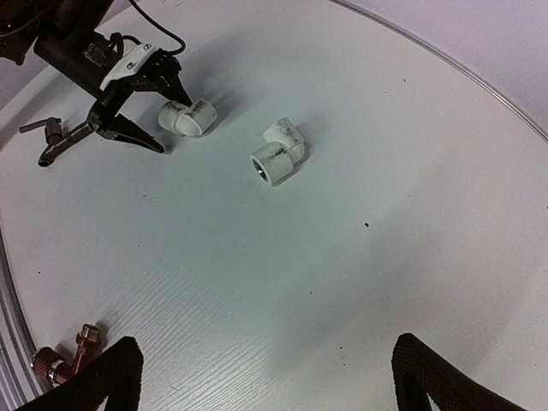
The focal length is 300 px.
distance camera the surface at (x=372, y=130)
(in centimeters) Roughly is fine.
Close to 32 centimeters.
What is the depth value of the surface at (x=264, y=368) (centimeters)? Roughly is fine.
Looks like 24 centimeters.
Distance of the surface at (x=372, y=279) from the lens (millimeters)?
258 millimeters or so.
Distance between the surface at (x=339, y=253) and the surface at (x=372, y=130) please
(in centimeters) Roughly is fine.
They're about 15 centimeters apart.
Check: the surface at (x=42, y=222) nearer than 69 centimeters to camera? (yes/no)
yes
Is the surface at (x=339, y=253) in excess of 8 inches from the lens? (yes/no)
yes
